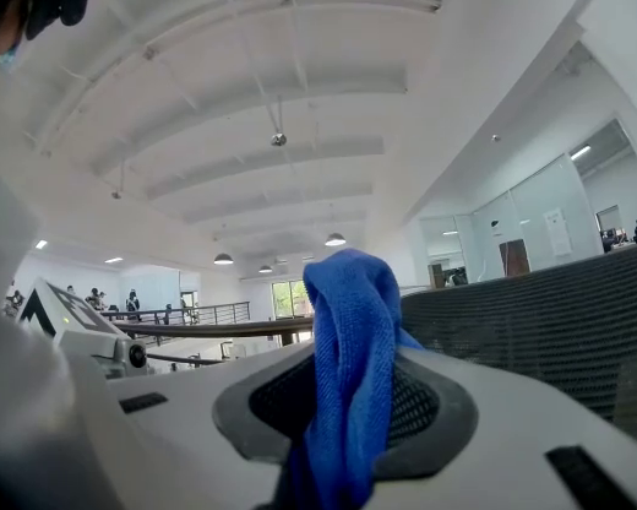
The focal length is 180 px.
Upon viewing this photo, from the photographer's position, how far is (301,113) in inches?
93.15

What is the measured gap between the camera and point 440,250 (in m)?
3.38

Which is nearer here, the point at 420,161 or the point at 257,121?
the point at 420,161

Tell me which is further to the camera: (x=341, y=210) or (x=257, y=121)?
(x=341, y=210)

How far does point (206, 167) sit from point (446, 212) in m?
5.12

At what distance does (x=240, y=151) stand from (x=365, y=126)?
2.28 meters

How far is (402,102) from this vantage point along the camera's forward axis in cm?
205.3

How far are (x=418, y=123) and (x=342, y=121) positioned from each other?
49.40 inches

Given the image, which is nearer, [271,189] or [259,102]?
[259,102]

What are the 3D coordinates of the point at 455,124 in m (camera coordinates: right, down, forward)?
(1.182, -1.192, 1.176)

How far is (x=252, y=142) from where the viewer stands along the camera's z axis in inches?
116.65

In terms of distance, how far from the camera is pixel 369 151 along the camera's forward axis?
3.16m

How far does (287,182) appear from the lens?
3969 mm

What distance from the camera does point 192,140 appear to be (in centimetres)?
264.3

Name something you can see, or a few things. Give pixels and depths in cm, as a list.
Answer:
- blue cloth (348, 346): 7.1 cm

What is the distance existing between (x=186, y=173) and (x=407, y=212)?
4.38m

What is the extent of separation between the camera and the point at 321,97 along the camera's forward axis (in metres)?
2.09

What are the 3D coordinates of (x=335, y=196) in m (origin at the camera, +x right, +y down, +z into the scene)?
(0.393, -1.456, 4.490)
